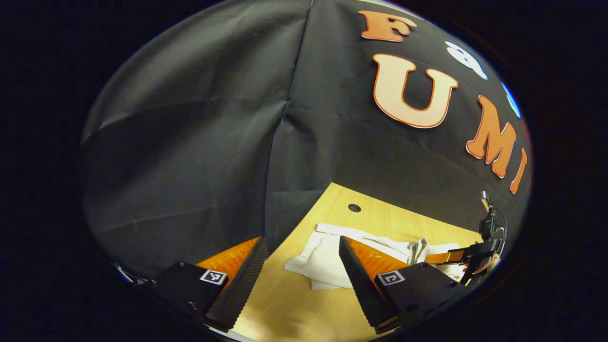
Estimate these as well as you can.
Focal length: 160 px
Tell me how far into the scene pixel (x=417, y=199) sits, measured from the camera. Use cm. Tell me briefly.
Roughly 54.9 centimeters from the viewpoint.
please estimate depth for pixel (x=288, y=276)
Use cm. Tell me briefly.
The camera is 25.2 centimeters from pixel (x=288, y=276).
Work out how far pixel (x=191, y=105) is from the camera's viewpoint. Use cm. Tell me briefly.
About 29.6 centimeters.
